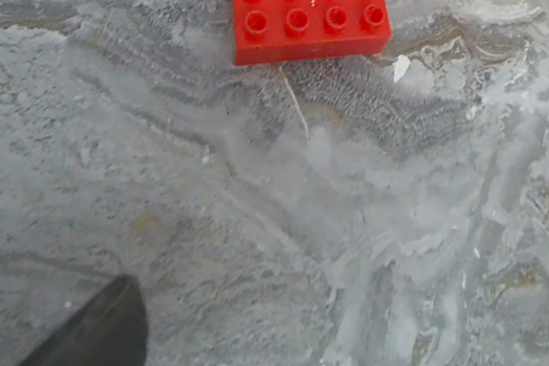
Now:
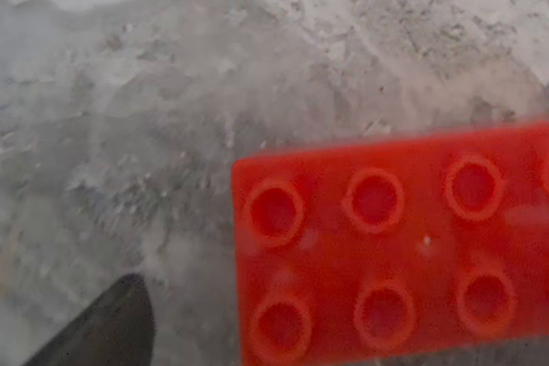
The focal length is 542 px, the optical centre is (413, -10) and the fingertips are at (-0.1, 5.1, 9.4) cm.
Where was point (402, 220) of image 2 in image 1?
out of view
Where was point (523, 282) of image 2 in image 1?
[352, 16]
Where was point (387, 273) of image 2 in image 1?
[298, 7]
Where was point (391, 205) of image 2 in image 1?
out of view
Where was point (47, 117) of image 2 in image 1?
out of view
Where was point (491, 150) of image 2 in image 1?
out of view
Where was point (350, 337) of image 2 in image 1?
[285, 28]
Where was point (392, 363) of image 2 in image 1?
[296, 69]
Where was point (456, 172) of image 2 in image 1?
out of view
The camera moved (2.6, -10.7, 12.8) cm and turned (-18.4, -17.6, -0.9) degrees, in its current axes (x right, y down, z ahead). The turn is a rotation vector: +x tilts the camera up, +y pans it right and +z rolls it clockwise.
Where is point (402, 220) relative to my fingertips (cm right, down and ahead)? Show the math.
Match in image 1: out of view, so can't triangulate
Depth by eye ≈ 8.9 cm
Right of the camera ≈ -0.2 cm
Down from the camera ≈ 3.5 cm
From the fingertips = (right, down, depth) − fingertips = (-0.2, 3.5, 8.9) − (-0.1, 5.1, 9.4) = (-0.1, -1.6, -0.5) cm
Between the fingers? maybe
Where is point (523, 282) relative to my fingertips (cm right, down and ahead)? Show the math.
Match in image 1: (352, 16)
Lens distortion: small
Corrected for the turn = (352, 16) rotated by (18.4, 17.6, 0.9) degrees = (524, -164)
Shift in y = -164 − 282 = -446 px
Pixels from centre = -164 − (-10) = -154 px
Depth = (focal length × move down − pixels from centre × move ahead) ÷ shift = (542 × (-10.7) − (-154) × 12.8) ÷ (-446) = (-5799.4 − (-1971.2)) ÷ (-446) = -3828.2 ÷ (-446) = 8.6 cm
Right of the camera ≈ 1.8 cm
Down from the camera ≈ 4.3 cm
From the fingertips = (right, down, depth) − fingertips = (1.8, 4.3, 8.6) − (-0.1, 5.1, 9.4) = (1.9, -0.8, -0.8) cm
Between the fingers? maybe
